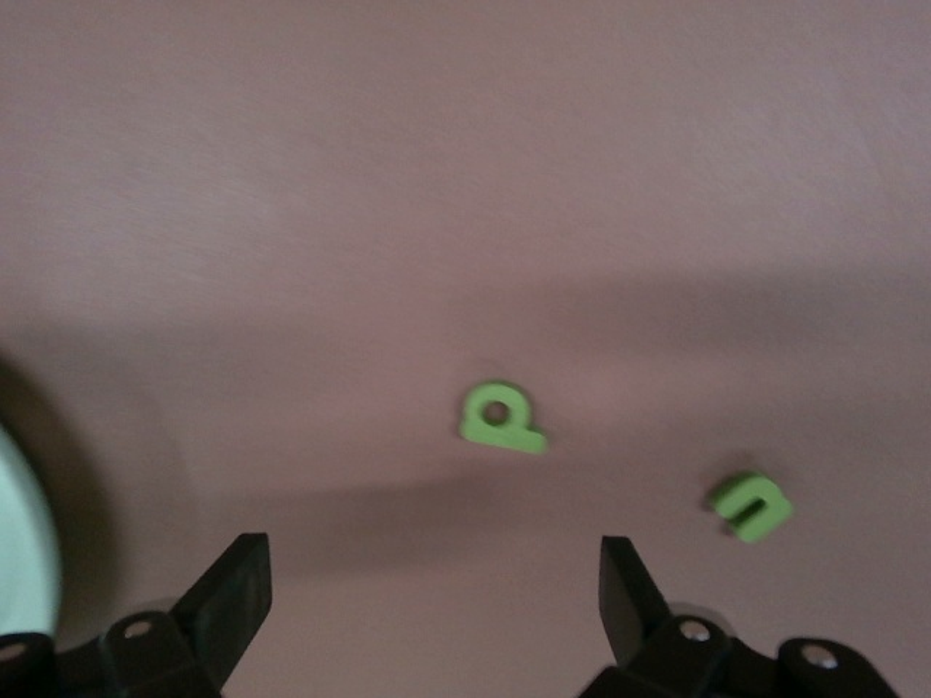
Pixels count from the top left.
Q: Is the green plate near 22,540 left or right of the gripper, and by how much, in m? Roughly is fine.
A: 0.15 to the left
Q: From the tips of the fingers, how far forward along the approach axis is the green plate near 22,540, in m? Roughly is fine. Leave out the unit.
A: 0.04
